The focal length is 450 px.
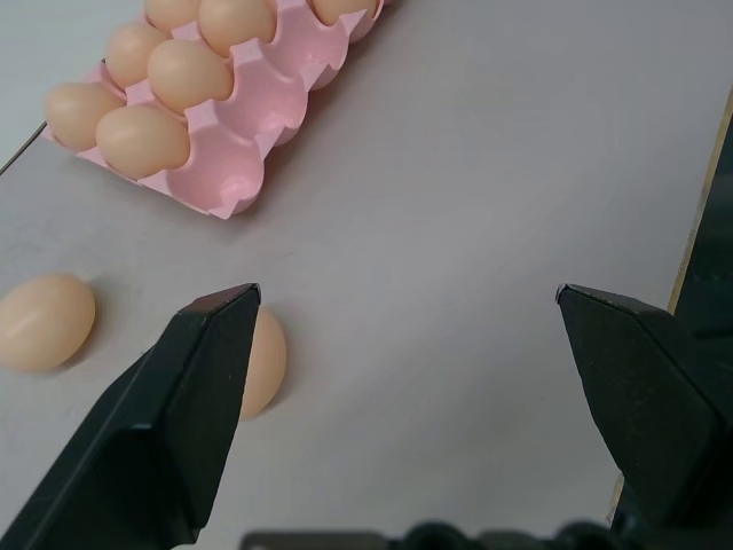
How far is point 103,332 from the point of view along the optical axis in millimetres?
226

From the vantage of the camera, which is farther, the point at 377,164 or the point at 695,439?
the point at 377,164

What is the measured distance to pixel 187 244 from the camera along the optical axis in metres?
0.24

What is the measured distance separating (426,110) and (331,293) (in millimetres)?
121

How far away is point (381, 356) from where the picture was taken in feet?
0.65

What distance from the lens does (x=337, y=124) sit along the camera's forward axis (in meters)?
0.26

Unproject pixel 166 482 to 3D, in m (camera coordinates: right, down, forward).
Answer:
(-0.028, 0.029, 0.063)

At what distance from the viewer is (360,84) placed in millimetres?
271

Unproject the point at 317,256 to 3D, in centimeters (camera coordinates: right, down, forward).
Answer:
(-2.4, -1.0, 22.6)

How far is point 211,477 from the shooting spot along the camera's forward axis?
7.2 cm

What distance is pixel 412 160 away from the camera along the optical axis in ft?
0.80

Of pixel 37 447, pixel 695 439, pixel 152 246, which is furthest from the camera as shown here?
pixel 152 246

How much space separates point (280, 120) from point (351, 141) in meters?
0.04

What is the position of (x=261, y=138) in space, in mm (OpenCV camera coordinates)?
(-53, -70, 226)

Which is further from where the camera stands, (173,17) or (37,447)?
(173,17)

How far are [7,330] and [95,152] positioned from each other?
100 mm

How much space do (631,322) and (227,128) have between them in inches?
8.56

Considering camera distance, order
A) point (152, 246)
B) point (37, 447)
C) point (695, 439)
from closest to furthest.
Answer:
point (695, 439) < point (37, 447) < point (152, 246)

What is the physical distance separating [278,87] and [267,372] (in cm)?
16.0

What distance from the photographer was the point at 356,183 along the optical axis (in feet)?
0.80

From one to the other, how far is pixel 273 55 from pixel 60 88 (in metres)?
0.12

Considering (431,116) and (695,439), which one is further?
(431,116)

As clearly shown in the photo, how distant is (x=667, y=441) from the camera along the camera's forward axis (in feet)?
0.22
